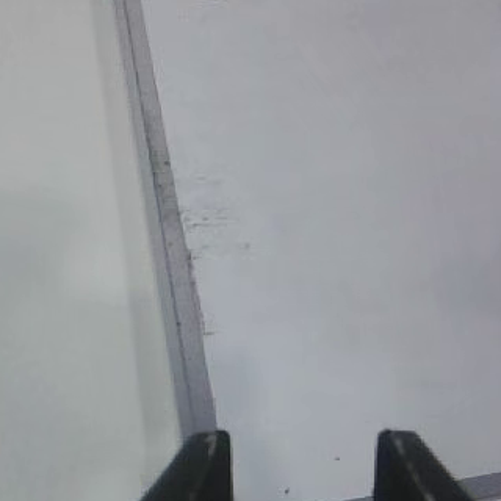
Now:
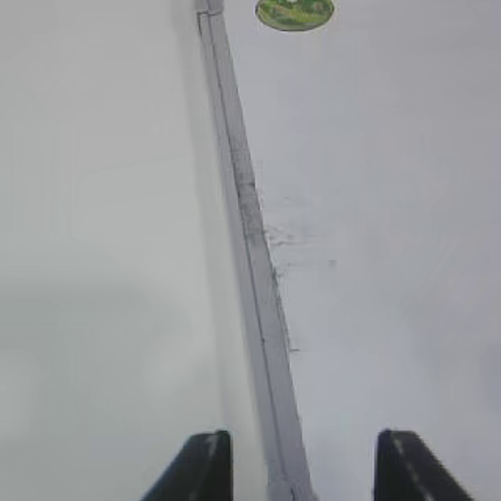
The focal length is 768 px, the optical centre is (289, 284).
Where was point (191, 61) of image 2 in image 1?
[104, 27]
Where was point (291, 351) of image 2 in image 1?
[206, 334]
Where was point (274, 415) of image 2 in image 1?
[189, 398]
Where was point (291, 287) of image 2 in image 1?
[206, 270]
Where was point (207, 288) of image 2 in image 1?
[123, 270]
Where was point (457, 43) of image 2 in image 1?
[371, 18]
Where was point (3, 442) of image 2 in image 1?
out of view
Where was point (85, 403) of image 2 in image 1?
[2, 388]
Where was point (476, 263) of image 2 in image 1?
[382, 247]
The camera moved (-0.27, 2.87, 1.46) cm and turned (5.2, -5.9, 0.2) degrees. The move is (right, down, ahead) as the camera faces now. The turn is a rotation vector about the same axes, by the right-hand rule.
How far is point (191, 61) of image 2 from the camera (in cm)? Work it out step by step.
Same point in image 1: (104, 27)
Lens distortion: small
Corrected for the turn = (104, 27) rotated by (-5.2, 5.9, -0.2) degrees = (189, 107)
Parallax in y = 107 - 61 = 46 px
Pixels from centre = 107 - 284 = -177 px
Depth = (focal length * move down - pixels from centre * move ahead) / parallax = (768 * 2.87 - (-177) * 1.46) / 46 = (2204.16 - (-258.42)) / 46 = 2462.58 / 46 = 53.5 cm
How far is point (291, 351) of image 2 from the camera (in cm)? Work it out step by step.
Same point in image 1: (206, 334)
Lens distortion: small
Corrected for the turn = (206, 334) rotated by (-5.2, 5.9, -0.2) degrees = (285, 404)
Parallax in y = 404 - 351 = 53 px
Pixels from centre = 404 - 284 = 120 px
Depth = (focal length * move down - pixels from centre * move ahead) / parallax = (768 * 2.87 - 120 * 1.46) / 53 = (2204.16 - 175.2) / 53 = 2028.96 / 53 = 38.3 cm
